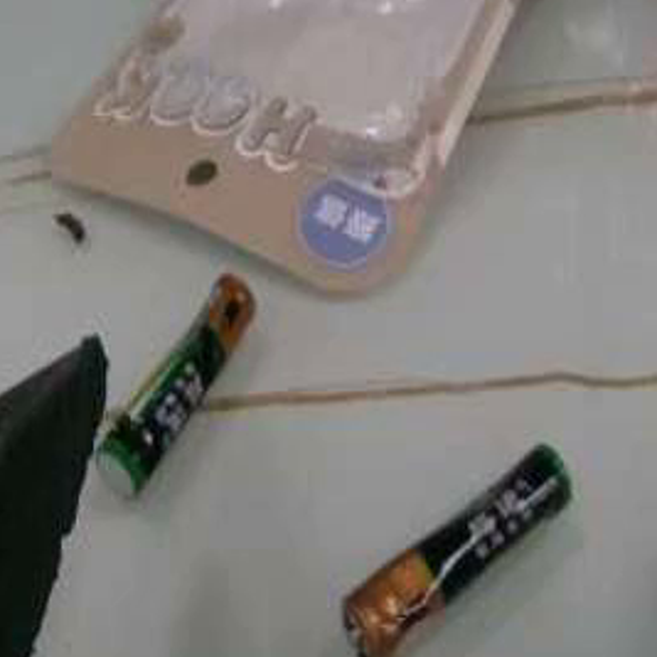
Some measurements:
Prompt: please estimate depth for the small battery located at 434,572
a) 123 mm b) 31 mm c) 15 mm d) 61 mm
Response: a

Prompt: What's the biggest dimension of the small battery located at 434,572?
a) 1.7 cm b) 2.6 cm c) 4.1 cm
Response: c

